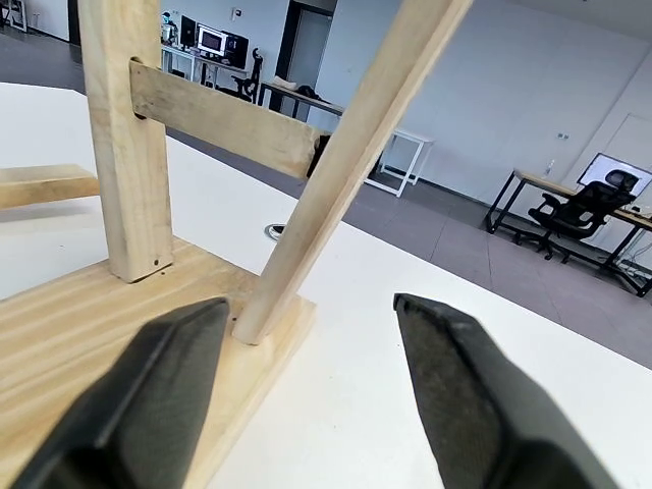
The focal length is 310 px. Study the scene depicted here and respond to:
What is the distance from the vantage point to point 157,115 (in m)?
0.16

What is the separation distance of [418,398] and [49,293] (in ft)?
0.71

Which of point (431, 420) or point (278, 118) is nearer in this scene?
point (431, 420)

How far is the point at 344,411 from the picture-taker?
19.9cm

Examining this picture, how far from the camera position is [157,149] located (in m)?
0.18

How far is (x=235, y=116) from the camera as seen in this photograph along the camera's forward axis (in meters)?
0.15

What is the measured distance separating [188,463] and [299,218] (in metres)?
0.11

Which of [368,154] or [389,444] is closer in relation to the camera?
[368,154]

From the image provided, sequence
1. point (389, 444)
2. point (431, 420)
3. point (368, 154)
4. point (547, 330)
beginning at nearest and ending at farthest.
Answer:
point (431, 420)
point (368, 154)
point (389, 444)
point (547, 330)

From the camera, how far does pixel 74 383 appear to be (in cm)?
14.6

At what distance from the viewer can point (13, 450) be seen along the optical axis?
0.391 feet

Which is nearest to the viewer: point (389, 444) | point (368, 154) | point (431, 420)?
point (431, 420)

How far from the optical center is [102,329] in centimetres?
17.3

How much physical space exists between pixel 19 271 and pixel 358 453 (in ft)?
0.83

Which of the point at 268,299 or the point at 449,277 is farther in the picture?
the point at 449,277

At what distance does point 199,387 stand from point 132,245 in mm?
154

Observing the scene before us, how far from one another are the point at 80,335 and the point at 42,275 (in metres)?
0.08

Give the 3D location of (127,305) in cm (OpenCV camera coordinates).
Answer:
(-12.2, 2.4, 19.3)

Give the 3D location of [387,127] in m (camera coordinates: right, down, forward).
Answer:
(0.026, -0.057, 0.126)

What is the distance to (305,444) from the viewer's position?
0.17m

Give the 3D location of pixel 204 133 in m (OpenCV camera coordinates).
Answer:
(-0.060, -0.067, 0.157)

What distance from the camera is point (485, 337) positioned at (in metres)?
0.07

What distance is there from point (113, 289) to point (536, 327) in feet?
1.40
